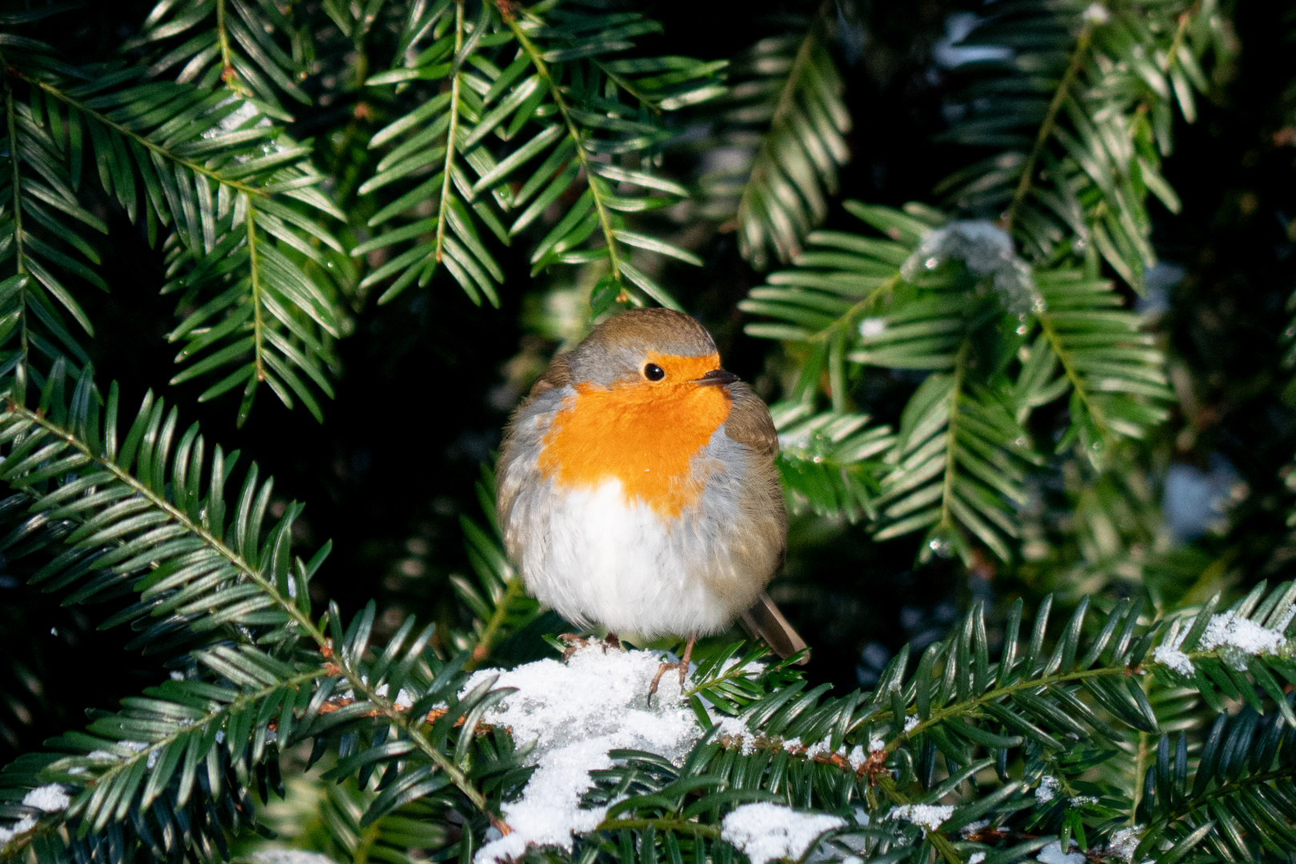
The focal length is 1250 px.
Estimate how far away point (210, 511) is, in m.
0.217
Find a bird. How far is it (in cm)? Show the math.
Position in the image: (648, 487)
Opposite edges: (594, 328), (683, 682)
Size in pixels = √((683 - 594)² + (682 - 328)²) = 365 px
Physical size ≈ 9.5 cm
Distance = focal length × physical size / size in pixels = 1250 × 9.5 / 365 = 32.5 cm
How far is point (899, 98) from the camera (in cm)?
34.8
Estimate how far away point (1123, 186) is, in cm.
28.5
